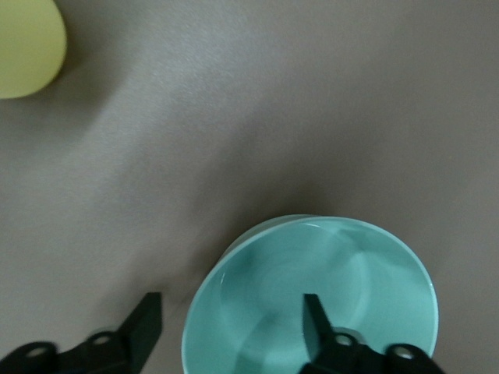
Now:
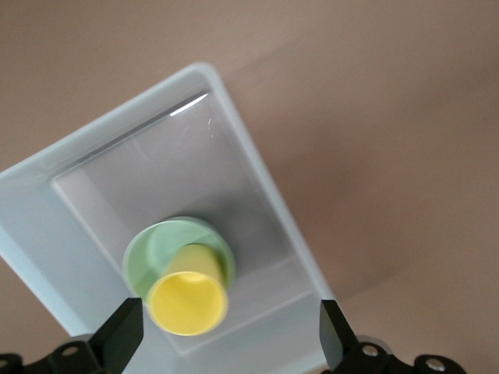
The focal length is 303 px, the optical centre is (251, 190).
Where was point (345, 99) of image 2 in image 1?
[43, 189]
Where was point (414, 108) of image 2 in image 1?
[208, 146]
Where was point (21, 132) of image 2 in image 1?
out of view
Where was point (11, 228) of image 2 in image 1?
out of view
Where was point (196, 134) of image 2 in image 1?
out of view
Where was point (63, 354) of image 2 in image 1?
on the gripper
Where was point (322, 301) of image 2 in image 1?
on the gripper
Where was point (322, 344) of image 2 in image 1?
on the gripper
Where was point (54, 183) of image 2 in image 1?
out of view
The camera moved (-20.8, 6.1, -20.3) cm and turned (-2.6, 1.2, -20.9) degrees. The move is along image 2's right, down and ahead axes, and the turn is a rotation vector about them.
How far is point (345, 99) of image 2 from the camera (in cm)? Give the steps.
Same point in image 1: (43, 189)
Lens distortion: small
Corrected for the turn = (43, 189) rotated by (2.6, -1.2, 20.9) degrees = (49, 98)
Disparity in x = 49 - 345 = -296 px
Pixels from centre = 49 - 251 = -202 px
Depth = (focal length * move right - pixels from centre * move ahead) / disparity = (303 * (-20.8) - (-202) * (-20.3)) / (-296) = (-6302.4 - 4100.6) / (-296) = -10403 / (-296) = 35.1 cm
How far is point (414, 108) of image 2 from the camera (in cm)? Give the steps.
Same point in image 1: (208, 146)
Lens distortion: small
Corrected for the turn = (208, 146) rotated by (2.6, -1.2, 20.9) degrees = (223, 118)
Disparity in x = 223 - 414 = -191 px
Pixels from centre = 223 - 251 = -28 px
Depth = (focal length * move right - pixels from centre * move ahead) / disparity = (303 * (-20.8) - (-28) * (-20.3)) / (-191) = (-6302.4 - 568.4) / (-191) = -6870.8 / (-191) = 36.0 cm
